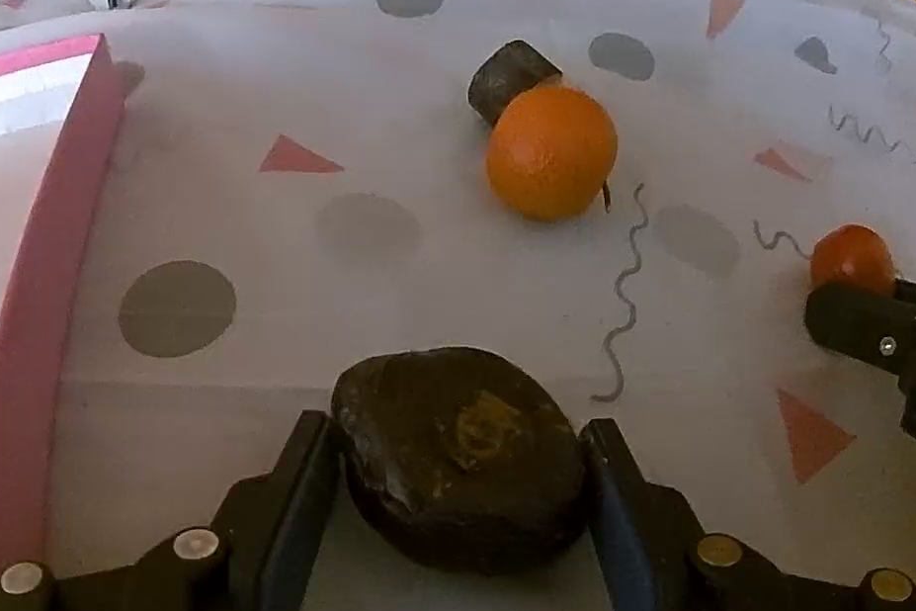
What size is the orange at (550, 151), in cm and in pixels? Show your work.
Actual size ≈ 3.8 cm
Opposite edges: (520, 212), (580, 92)
Apparent size = √((580 − 520)² + (212 − 92)²) = 134 px
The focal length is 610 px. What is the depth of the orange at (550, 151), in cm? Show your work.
Distance = focal length × actual size / apparent size = 610 × 3.8 / 134 = 17.3 cm
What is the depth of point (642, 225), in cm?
18.4
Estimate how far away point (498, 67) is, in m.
0.19
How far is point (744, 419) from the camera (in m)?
0.14
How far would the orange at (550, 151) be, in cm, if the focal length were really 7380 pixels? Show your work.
Distance = focal length × actual size / apparent size = 7380 × 3.8 / 134 = 209.3 cm
